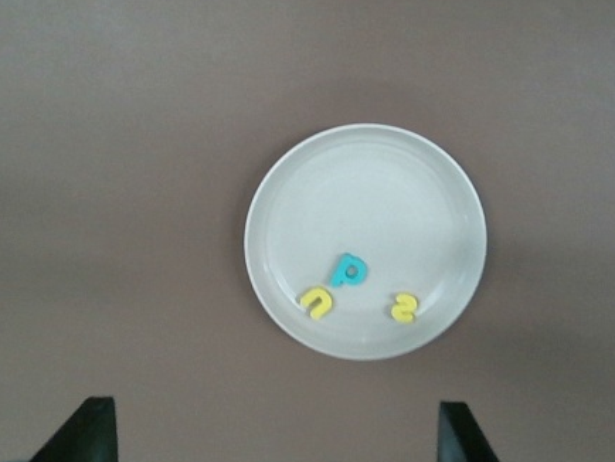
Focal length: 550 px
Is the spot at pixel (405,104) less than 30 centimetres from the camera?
No.
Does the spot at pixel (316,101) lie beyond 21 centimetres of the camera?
Yes.
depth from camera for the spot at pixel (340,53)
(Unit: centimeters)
44.1
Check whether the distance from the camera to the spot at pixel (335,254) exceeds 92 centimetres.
No.
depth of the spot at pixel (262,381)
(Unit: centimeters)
50.4
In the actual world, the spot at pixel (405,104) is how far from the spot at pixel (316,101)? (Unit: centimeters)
7.4
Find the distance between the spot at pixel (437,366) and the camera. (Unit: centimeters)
49.3
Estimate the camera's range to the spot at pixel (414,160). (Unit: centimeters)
44.6
